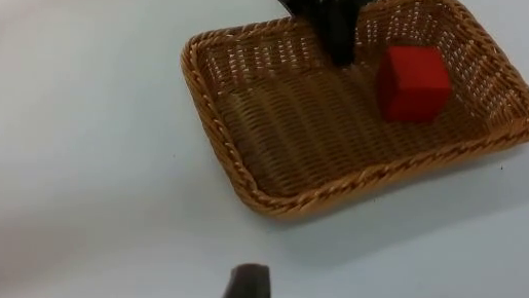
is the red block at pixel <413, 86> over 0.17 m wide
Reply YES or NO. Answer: NO
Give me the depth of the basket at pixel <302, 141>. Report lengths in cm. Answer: 56.7
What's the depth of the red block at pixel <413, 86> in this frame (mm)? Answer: 549
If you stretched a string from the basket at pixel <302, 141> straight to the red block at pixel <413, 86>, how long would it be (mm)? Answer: 108
